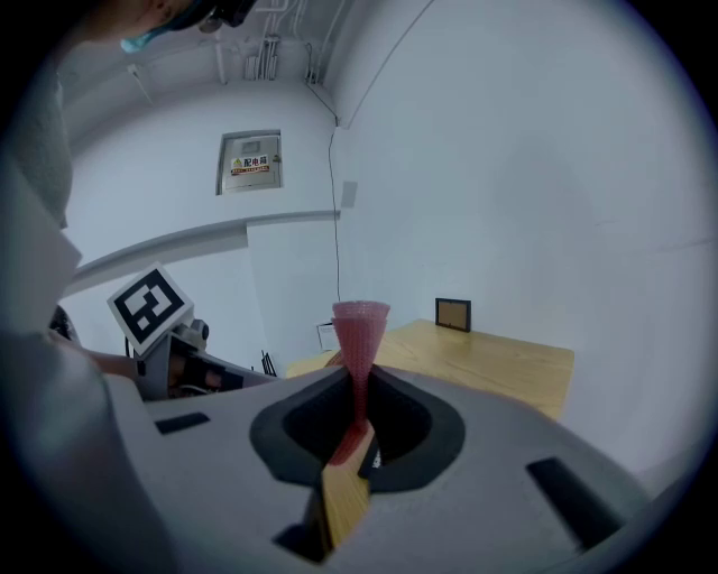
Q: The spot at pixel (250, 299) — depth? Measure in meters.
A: 1.046 m
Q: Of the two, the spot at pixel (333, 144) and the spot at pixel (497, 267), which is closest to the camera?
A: The spot at pixel (497, 267)
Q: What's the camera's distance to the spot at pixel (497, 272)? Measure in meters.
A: 0.415 m
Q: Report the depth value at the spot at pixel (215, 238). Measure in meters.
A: 0.962 m
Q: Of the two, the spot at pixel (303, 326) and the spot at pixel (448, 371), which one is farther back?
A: The spot at pixel (303, 326)
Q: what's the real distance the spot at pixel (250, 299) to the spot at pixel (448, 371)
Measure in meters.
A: 1.192 m
